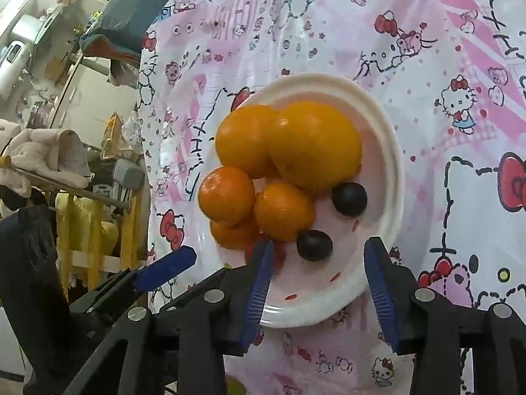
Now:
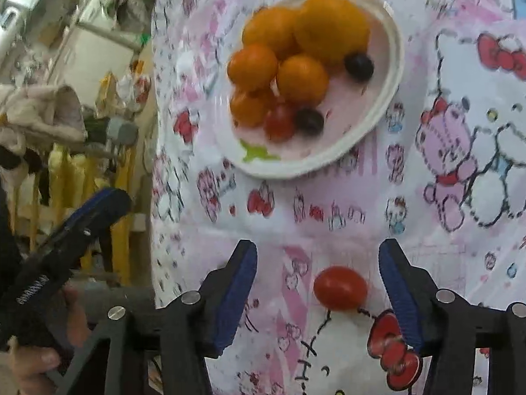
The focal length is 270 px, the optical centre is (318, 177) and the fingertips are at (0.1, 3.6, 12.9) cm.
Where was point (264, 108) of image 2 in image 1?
[246, 236]
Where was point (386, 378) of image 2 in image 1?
out of view
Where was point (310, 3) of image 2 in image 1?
[287, 113]
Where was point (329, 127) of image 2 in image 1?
[315, 269]
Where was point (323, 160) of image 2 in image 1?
[309, 317]
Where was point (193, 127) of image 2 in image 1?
[179, 232]
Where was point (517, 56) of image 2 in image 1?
out of view
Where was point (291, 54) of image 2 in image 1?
[269, 178]
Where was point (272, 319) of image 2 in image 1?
out of view
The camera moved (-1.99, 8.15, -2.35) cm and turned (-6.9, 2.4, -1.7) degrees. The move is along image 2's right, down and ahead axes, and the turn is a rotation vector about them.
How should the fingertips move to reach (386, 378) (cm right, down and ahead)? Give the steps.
Match in image 1: out of view, so can't triangulate
Depth by eye ≈ 13.2 cm
Right of the camera ≈ 4.3 cm
Down from the camera ≈ 12.7 cm
From the fingertips = (right, down, depth) - fingertips = (4.3, 12.7, 13.2) - (0.1, 3.6, 12.9) = (4.2, 9.1, 0.3) cm
Between the fingers? no
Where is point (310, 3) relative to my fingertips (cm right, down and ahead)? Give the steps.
Match in image 1: (287, 113)
Lens distortion: too large to triangulate
Depth by eye ≈ 18.2 cm
Right of the camera ≈ -0.6 cm
Down from the camera ≈ -13.8 cm
From the fingertips = (right, down, depth) - fingertips = (-0.6, -13.8, 18.2) - (0.1, 3.6, 12.9) = (-0.7, -17.4, 5.3) cm
Between the fingers? no
